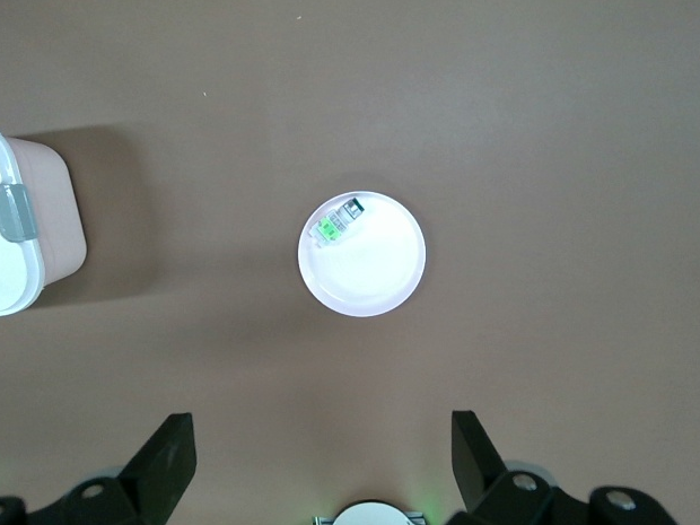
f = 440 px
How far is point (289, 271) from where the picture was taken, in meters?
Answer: 0.661 m
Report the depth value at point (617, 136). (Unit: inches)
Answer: 23.8 in
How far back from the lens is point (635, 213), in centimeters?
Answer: 62.4 cm
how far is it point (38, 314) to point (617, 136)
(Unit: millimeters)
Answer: 911 mm
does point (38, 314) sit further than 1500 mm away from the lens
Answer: No
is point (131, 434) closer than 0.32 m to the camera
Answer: No
